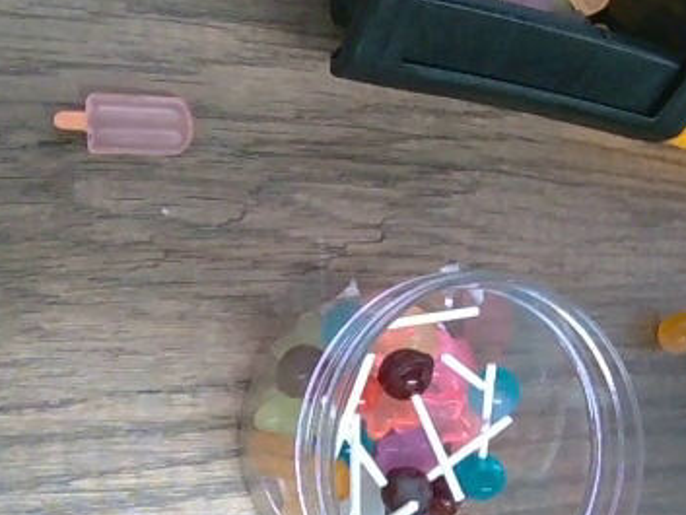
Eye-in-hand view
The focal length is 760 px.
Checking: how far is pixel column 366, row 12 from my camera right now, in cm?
19.0
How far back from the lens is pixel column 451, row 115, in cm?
25.1
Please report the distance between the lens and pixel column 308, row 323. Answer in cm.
21.4
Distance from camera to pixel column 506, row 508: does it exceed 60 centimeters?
no
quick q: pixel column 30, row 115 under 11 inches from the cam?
yes
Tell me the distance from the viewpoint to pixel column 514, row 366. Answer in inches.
9.8
